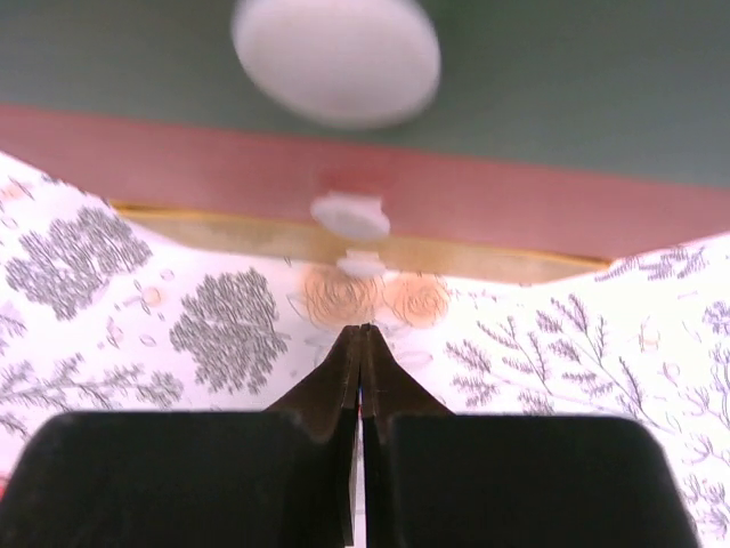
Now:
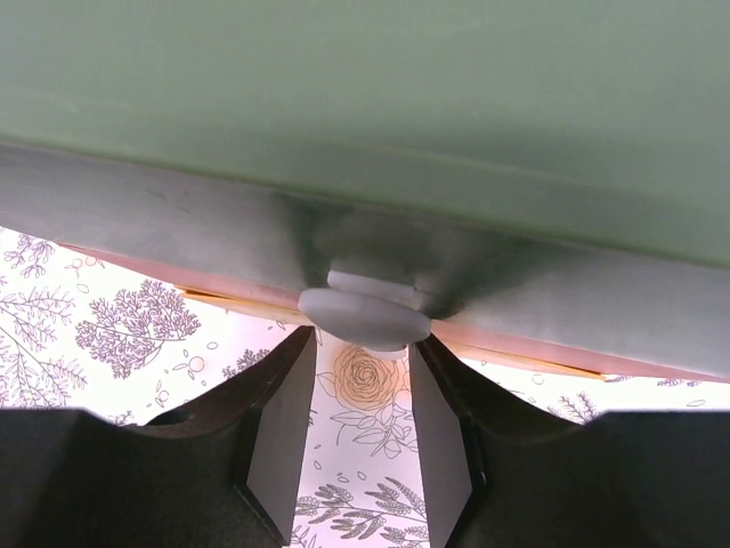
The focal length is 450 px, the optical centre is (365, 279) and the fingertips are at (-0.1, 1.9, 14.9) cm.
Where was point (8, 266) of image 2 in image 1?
out of view
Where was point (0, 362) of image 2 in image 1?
out of view
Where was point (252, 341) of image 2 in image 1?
[211, 266]
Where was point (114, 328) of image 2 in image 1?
[52, 264]
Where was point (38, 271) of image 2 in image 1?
out of view
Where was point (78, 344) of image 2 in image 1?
[9, 285]
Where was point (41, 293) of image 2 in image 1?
out of view
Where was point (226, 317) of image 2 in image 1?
[180, 243]
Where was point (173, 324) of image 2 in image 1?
[121, 256]
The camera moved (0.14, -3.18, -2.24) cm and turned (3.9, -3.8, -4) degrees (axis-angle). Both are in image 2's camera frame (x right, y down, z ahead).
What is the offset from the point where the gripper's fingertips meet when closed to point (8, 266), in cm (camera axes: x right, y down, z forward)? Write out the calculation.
Same point in image 1: out of view, so can't triangulate
Depth ≈ 27.8 cm
Right of the camera ≈ -22.4 cm
Down from the camera ≈ -0.8 cm
From the fingertips = (right, down, depth) − fingertips = (-22.4, -0.8, 27.8) − (-0.1, 1.9, 14.9) = (-22.3, -2.7, 12.9) cm
Between the fingers? no
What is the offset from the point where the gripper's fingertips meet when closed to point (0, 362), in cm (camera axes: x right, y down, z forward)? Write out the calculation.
Same point in image 1: out of view, so can't triangulate
Depth ≈ 26.7 cm
Right of the camera ≈ -22.0 cm
Down from the camera ≈ 5.0 cm
From the fingertips = (right, down, depth) − fingertips = (-22.0, 5.0, 26.7) − (-0.1, 1.9, 14.9) = (-21.9, 3.1, 11.8) cm
Between the fingers? no
